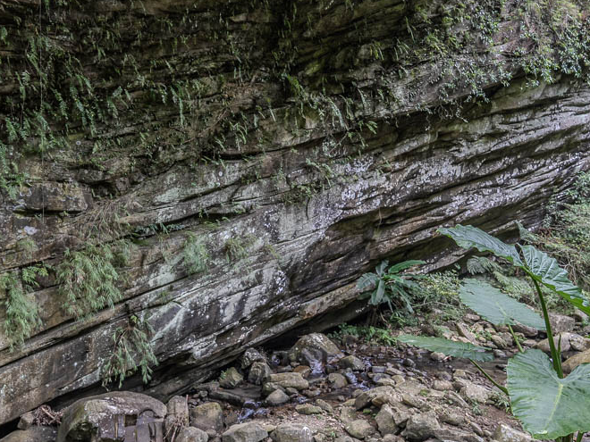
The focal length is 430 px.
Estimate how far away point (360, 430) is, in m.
4.680
